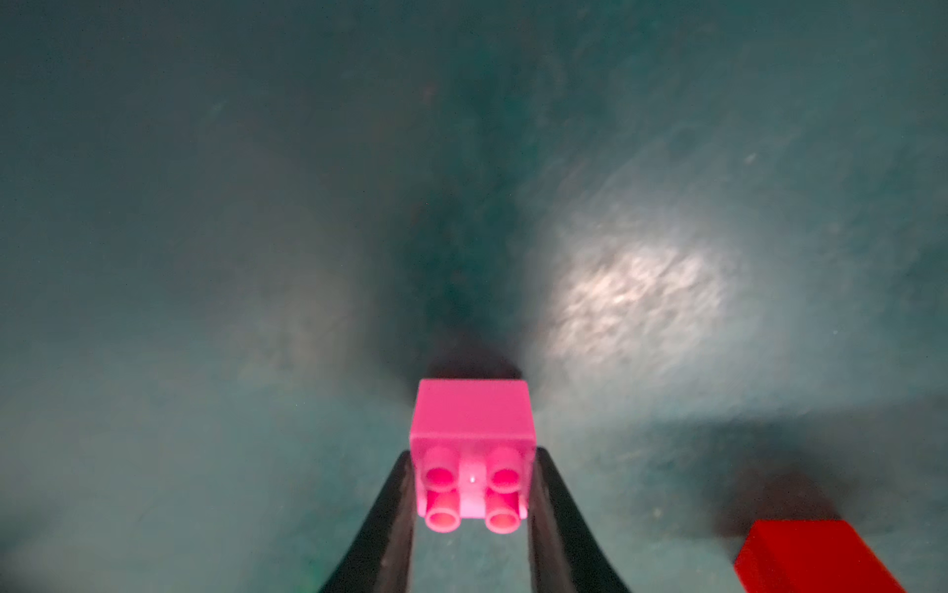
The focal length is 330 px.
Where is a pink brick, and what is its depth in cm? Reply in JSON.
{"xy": [472, 439], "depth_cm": 8.2}
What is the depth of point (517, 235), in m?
0.080
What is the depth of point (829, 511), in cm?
11.7
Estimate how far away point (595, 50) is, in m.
0.063
